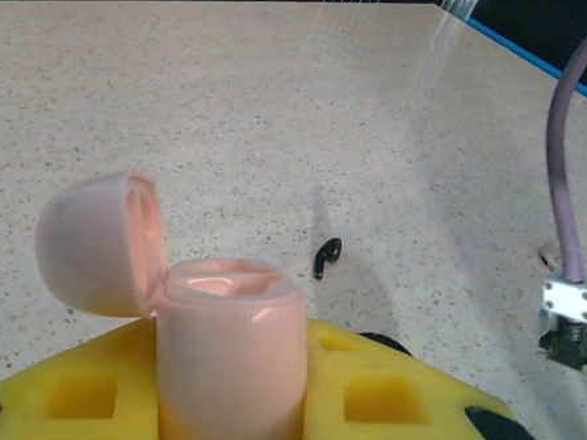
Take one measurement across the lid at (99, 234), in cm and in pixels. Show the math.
Real size ≈ 2.0 cm
Edge pixels: (94, 179), (107, 315)
Size in the image = √((107 - 94)² + (315 - 179)²) = 137 px
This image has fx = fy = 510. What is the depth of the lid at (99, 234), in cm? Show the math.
Depth = focal length × real size / size in the image = 510 × 2.0 / 137 = 7.4 cm
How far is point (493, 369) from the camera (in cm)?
30.6
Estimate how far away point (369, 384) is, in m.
0.07
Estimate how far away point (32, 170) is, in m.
0.36
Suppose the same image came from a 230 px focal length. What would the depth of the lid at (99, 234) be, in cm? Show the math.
Depth = focal length × real size / size in the image = 230 × 2.0 / 137 = 3.4 cm
